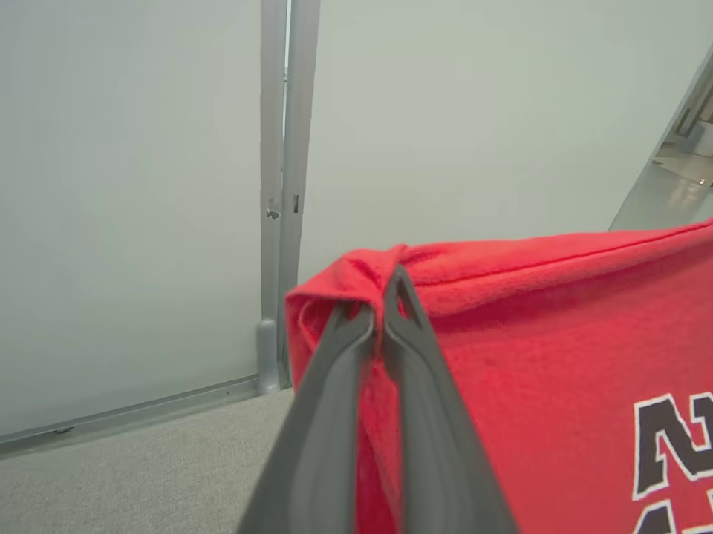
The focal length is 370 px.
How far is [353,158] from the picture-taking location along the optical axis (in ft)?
1.988

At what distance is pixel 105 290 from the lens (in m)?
0.565

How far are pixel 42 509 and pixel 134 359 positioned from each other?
367mm

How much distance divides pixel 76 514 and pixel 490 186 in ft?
2.654

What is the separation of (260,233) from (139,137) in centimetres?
22.3

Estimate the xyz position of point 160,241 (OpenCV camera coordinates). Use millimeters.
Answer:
(-299, -41, 555)

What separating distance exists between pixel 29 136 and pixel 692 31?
1258mm

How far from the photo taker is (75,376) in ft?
2.071

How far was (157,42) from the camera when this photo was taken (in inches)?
16.19

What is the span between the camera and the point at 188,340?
68.8 centimetres

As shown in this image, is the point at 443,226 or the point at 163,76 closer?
the point at 163,76

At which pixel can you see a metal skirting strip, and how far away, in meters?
[77, 423], 0.686 meters

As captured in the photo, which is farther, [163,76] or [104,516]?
[163,76]

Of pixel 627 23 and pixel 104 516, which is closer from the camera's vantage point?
pixel 104 516

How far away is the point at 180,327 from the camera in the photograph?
0.663 m

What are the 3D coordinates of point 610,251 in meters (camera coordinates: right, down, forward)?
(0.121, -0.008, 0.165)

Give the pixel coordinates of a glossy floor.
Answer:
[671,186]

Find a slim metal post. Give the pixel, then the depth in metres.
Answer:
(281, 186), 0.583 metres

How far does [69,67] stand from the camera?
39.3cm

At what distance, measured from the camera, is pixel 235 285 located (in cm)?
65.7
